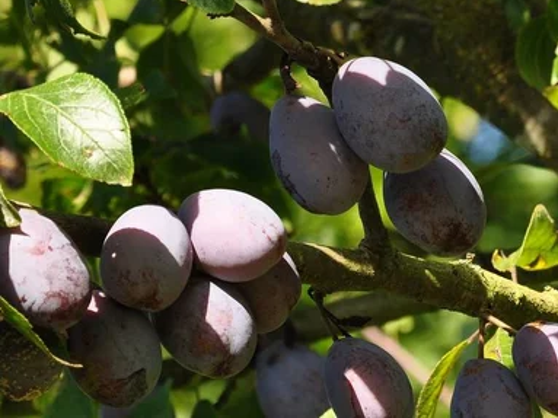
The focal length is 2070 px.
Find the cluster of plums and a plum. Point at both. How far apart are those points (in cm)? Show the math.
Cluster of plums: at (383, 143), depth ≈ 67.6 cm
Plum: at (315, 156), depth ≈ 68.5 cm
Offset across the image ≈ 2.3 cm
Depth offset = 68.5 − 67.6 = 0.9 cm
Straight-line distance = √(offset across the image² + depth offset²) = √(2.3² + 0.9²) = 2.5 cm
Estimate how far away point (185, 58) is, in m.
1.083
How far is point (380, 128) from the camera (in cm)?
67.5
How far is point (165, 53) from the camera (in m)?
1.088
